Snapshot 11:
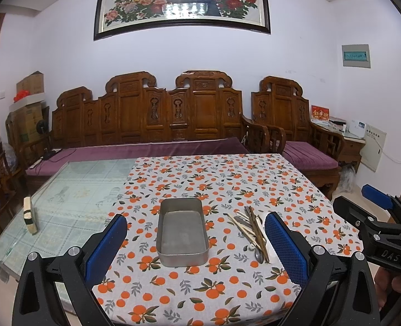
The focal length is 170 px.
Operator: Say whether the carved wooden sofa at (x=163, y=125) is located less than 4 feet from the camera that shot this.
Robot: no
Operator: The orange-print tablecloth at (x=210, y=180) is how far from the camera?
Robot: 2.3 feet
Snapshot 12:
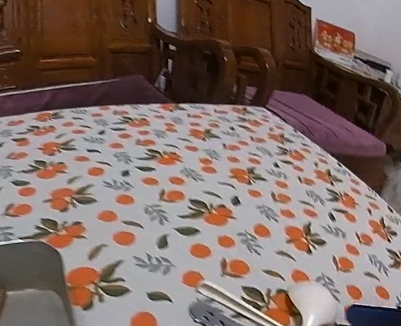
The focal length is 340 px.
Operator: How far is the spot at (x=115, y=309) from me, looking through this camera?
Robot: 0.8 feet
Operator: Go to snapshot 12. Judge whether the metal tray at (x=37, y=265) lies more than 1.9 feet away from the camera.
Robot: no
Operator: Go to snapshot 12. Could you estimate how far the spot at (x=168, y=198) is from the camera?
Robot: 1.3 feet
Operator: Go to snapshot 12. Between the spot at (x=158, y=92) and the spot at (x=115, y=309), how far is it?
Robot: 3.2 feet
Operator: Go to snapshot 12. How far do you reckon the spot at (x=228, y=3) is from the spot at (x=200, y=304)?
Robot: 4.6 feet
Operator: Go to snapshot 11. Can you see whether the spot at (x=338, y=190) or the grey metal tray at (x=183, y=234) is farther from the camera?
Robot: the spot at (x=338, y=190)
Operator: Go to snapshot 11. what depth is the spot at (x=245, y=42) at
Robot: 4.4 feet
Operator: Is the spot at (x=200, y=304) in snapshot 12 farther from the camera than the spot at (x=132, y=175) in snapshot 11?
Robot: no
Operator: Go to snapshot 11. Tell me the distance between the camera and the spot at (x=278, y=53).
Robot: 4.5 feet
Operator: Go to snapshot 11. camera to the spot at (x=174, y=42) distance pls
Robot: 4.3 feet
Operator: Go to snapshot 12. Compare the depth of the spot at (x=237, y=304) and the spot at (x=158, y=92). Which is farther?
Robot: the spot at (x=158, y=92)
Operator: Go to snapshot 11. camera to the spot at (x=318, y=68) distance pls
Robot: 4.6 feet
